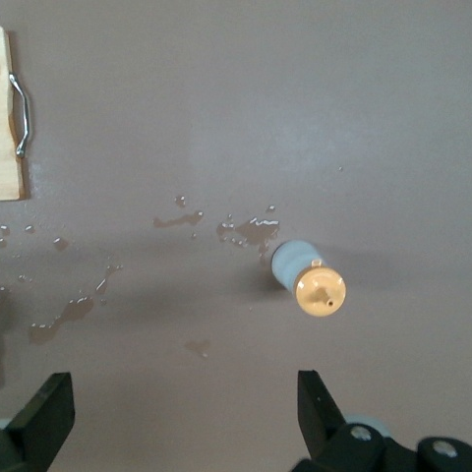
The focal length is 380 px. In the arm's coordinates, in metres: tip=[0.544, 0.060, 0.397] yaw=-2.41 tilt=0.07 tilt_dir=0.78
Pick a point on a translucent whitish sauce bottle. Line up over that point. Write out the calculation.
Translucent whitish sauce bottle: pixel (318, 287)
Where the gripper would land: (220, 245)
Gap right in the picture ≈ 0.110 m
Gap up in the picture ≈ -0.025 m
Picture right, in the arm's axes = (cos(yaw), sin(yaw)) = (cos(-2.41), sin(-2.41)) = (-0.744, -0.668)
Picture up, in the arm's axes = (-sin(yaw), cos(yaw)) = (0.668, -0.744)
Move = gap right × picture right + gap up × picture up = 0.110 × (-0.744, -0.668) + (-0.025) × (0.668, -0.744) = (-0.099, -0.055) m
Goal = tip + move = (0.544, 0.060) + (-0.099, -0.055) = (0.445, 0.005) m
Distance to move = √((-0.099)² + (-0.055)²) = 0.113 m
Lined up already (within 0.02 m)? 0.113 ≥ 0.02, so no
